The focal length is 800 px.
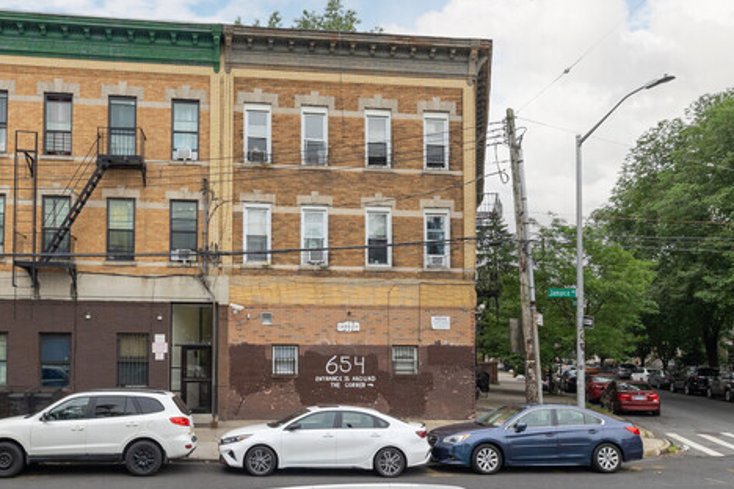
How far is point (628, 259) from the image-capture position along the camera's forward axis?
110ft

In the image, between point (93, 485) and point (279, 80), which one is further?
point (279, 80)

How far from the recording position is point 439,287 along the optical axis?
82.1 ft

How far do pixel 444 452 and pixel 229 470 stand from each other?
4304mm

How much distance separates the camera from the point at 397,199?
2504 centimetres

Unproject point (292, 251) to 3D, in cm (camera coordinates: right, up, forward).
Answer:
(-213, -20, 2287)

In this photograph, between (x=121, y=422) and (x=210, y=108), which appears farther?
(x=210, y=108)

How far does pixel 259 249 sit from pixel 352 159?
4.01 metres

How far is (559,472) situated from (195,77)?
1530 centimetres

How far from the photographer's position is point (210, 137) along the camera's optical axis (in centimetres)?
2409

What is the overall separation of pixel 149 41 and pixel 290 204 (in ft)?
21.2

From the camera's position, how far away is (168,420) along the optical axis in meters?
15.4

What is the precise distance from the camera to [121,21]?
915 inches

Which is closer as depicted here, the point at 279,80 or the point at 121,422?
the point at 121,422

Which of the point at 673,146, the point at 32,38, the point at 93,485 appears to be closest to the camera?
the point at 93,485

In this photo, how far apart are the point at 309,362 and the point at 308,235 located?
3.84 metres

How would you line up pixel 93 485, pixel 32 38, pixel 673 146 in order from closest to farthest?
pixel 93 485
pixel 32 38
pixel 673 146

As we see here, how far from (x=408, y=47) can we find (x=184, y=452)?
1468 centimetres

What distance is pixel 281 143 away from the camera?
963 inches

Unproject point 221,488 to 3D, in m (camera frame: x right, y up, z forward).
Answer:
(-2.52, -4.23, 13.97)

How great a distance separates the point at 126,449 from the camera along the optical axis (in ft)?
49.8

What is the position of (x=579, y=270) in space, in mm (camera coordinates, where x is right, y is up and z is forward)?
(5624, -681, 21441)

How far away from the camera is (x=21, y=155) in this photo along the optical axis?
2312 cm
